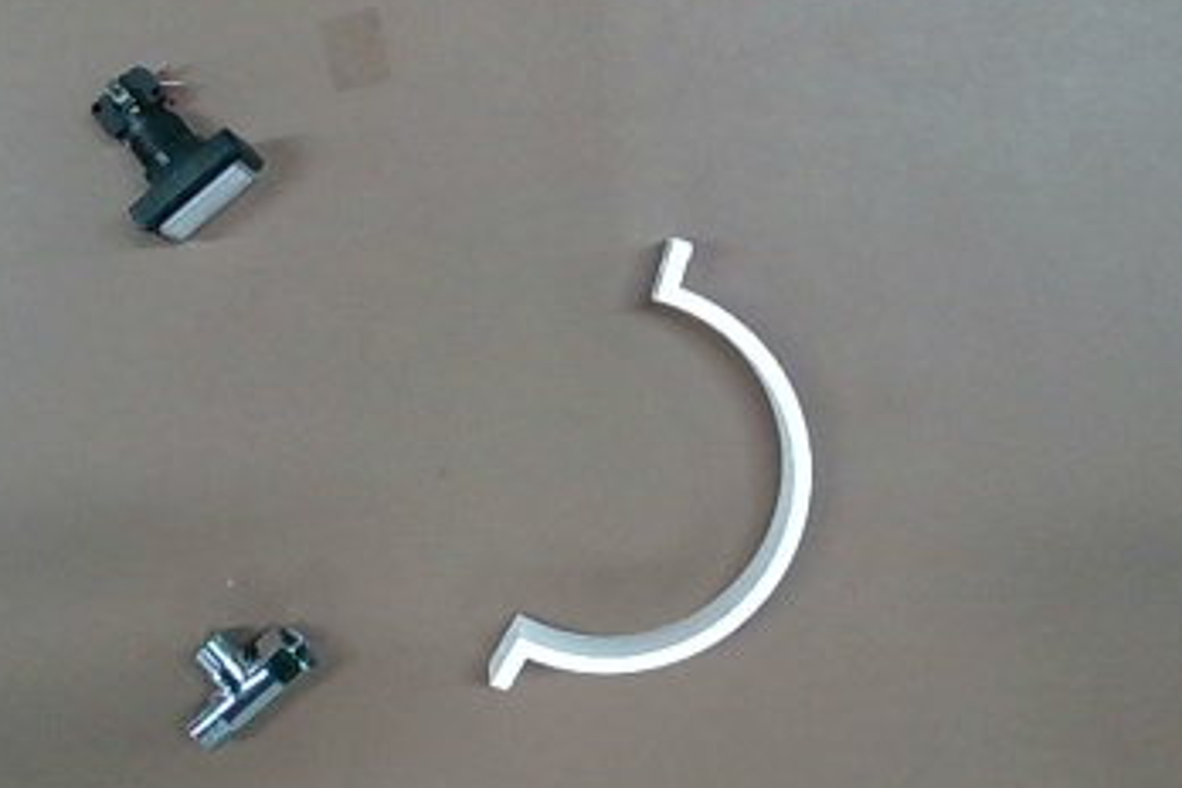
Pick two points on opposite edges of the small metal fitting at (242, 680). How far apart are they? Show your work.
True span: about 3.8 cm
Edges: (208, 639), (267, 709)
Span in the image = sqrt((267 - 208)^2 + (709 - 639)^2) = 92 px
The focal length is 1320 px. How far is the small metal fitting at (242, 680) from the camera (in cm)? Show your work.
Distance = focal length * true span / span in the image = 1320 * 3.8 / 92 = 54.5 cm
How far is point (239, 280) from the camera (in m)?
0.54
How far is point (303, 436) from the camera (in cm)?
54.1
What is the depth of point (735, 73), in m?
0.52
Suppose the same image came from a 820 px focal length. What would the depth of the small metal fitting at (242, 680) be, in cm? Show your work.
Distance = focal length * true span / span in the image = 820 * 3.8 / 92 = 33.9 cm
